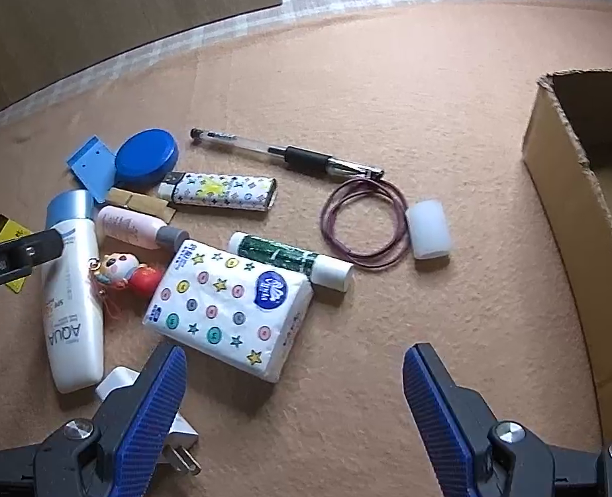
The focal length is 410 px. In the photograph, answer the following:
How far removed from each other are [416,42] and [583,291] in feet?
0.78

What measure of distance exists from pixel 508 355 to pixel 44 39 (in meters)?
0.54

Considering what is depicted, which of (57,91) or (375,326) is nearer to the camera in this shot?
(375,326)

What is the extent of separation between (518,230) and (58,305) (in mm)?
280

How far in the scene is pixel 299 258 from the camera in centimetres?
21.5

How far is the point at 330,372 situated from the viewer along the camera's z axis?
200 mm

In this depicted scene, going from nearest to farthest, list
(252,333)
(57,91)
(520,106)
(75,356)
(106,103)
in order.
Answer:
(252,333) → (75,356) → (520,106) → (106,103) → (57,91)

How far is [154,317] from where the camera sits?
20.2cm

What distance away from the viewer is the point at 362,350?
7.93 inches

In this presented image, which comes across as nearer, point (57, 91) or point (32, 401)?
point (32, 401)

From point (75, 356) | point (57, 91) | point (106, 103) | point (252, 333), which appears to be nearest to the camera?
point (252, 333)

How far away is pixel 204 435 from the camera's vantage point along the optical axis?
195mm

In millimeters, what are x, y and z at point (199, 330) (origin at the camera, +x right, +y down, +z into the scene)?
(-52, 40, 193)

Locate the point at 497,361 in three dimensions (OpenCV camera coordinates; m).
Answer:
(0.096, 0.057, 0.184)

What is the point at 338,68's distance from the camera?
0.990 feet

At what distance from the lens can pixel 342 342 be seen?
20.6 centimetres

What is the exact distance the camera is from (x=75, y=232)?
246mm

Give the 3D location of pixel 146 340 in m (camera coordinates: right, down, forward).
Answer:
(-0.095, 0.055, 0.227)

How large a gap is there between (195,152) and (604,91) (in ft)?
0.93

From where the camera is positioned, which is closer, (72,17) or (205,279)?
(205,279)

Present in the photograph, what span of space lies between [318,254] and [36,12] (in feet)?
1.42

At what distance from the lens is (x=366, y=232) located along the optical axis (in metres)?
0.23
